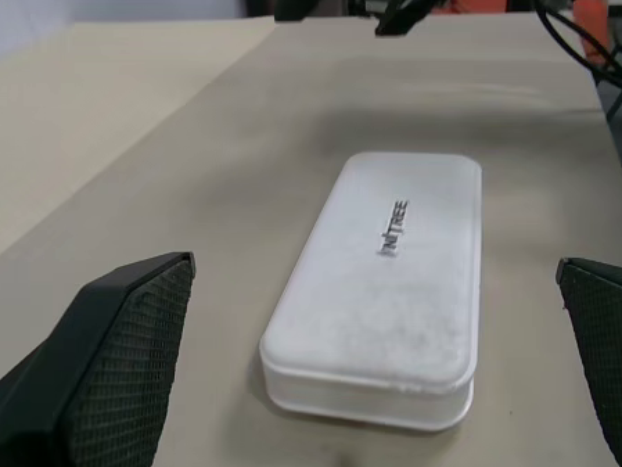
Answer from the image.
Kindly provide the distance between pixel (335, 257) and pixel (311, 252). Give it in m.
about 0.014 m
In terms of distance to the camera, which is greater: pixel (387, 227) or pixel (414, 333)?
pixel (387, 227)
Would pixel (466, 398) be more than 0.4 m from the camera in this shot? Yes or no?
no
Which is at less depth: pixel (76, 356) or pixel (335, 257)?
pixel (76, 356)
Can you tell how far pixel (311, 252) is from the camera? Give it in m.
about 0.273 m
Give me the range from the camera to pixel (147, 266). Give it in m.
about 0.089 m
